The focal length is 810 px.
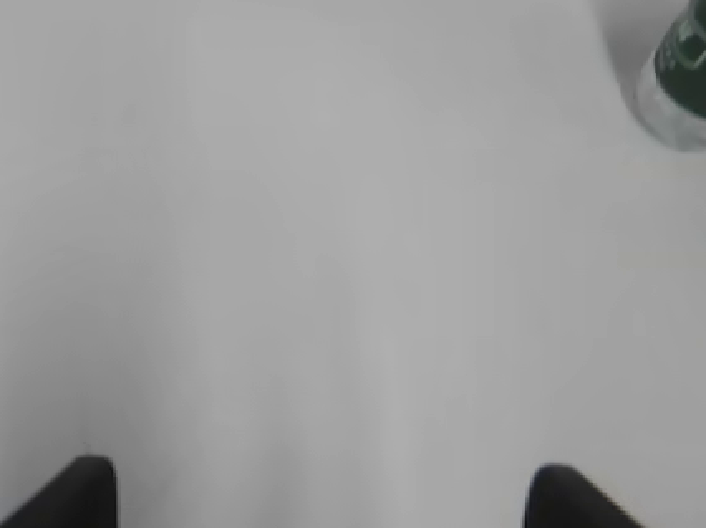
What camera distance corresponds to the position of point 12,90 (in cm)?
38.4

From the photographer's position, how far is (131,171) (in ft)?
1.214

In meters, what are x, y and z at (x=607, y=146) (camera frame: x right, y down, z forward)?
(0.123, -0.057, 0.406)

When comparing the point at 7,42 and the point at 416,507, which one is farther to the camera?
the point at 7,42

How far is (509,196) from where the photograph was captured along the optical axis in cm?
38.6

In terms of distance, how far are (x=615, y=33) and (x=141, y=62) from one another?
0.246m

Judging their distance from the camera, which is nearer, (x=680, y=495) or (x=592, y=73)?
(x=680, y=495)

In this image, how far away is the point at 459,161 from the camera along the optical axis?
15.44 inches

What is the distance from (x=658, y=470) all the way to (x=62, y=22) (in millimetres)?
344

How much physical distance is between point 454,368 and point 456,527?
0.065 metres

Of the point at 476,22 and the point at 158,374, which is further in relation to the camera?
the point at 476,22

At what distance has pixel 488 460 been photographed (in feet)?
1.060

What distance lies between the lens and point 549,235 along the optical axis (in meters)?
0.377

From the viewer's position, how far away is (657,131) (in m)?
0.411

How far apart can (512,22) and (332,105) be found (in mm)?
113

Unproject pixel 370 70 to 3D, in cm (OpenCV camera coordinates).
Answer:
(0.9, -9.7, 41.4)

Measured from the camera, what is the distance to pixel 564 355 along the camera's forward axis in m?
0.349

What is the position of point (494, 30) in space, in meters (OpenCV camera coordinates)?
(0.074, -0.122, 0.435)

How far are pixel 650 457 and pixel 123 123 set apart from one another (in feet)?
0.895

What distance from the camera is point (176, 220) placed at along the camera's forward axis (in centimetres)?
36.0

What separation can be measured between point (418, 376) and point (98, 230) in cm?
15.2
